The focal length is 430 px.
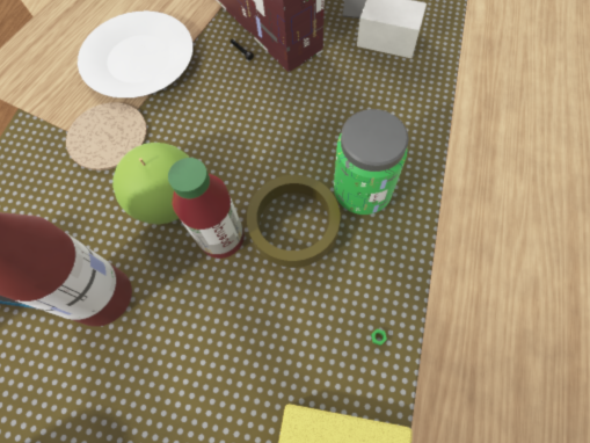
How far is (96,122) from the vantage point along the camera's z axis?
1.725 ft

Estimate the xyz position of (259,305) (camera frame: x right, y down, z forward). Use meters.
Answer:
(-0.036, 0.084, 0.440)

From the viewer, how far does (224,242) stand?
1.391 feet

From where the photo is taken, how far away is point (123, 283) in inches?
17.00

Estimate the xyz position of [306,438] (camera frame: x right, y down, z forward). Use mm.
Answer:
(10, 177, 364)

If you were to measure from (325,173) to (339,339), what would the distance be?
0.183 meters

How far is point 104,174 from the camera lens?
1.655ft

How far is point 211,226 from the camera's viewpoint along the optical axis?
0.382 m

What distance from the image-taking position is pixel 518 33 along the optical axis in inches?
53.91

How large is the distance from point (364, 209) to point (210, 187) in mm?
173

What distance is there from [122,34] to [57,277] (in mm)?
385

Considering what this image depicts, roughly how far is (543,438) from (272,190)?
2.889 feet

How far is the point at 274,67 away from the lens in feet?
1.823

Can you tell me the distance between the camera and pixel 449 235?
3.658 feet
